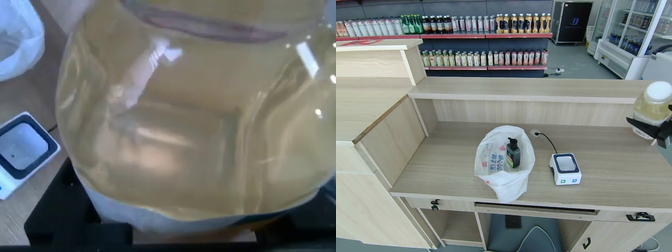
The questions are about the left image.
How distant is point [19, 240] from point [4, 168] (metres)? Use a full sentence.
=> Point [4, 168] and point [19, 240] sit about 0.12 metres from each other.
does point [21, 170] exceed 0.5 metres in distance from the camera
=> no
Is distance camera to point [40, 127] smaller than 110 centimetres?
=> yes
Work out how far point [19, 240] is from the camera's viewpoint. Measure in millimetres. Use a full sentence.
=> Measured from the camera, point [19, 240] is 345 millimetres away.
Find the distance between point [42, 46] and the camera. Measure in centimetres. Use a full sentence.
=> In camera coordinates, point [42, 46] has a depth of 49 centimetres.
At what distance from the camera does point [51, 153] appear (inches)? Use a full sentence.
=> The camera sees point [51, 153] at a depth of 17 inches.
